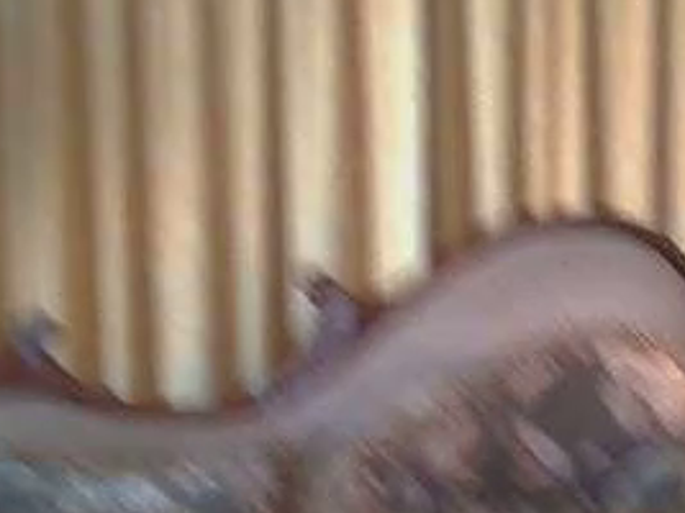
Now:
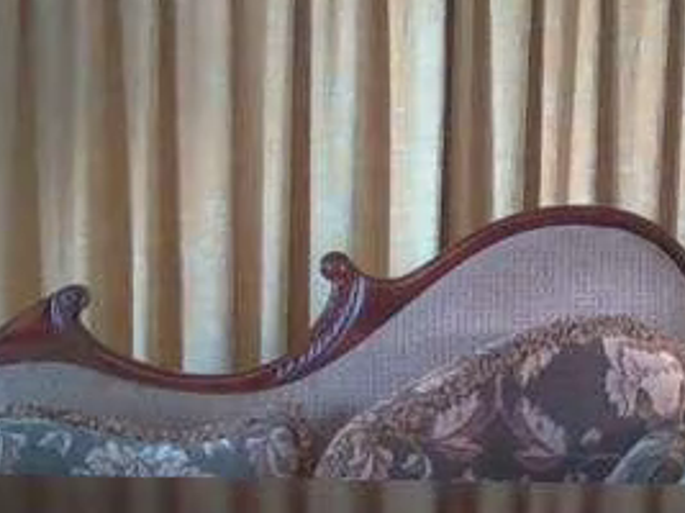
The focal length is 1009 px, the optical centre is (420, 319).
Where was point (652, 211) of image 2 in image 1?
[649, 216]
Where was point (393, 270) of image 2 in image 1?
[379, 288]
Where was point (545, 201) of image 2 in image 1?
[536, 210]
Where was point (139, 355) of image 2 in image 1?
[116, 390]
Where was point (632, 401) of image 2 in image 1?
[638, 417]
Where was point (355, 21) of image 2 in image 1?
[330, 31]
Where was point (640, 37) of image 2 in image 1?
[627, 35]
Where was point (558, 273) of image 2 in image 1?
[553, 284]
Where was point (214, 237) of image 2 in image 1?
[191, 261]
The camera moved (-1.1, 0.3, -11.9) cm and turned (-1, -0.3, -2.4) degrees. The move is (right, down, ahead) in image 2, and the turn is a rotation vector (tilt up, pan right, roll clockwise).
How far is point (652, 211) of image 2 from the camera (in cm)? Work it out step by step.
Same point in image 1: (649, 216)
Lens distortion: small
With the camera's turn undone = (649, 216) rotated by (1, 0.3, 2.4) degrees = (659, 208)
Disparity in x = 659 - 652 = 7 px, too small to triangulate
Depth by eye ≈ 269.6 cm
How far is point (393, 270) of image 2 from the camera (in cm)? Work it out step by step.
Same point in image 1: (379, 288)
Lens distortion: small
With the camera's turn undone = (379, 288) rotated by (1, 0.3, 2.4) degrees = (386, 269)
Disparity in x = 386 - 393 = -7 px, too small to triangulate
Depth by eye ≈ 264.7 cm
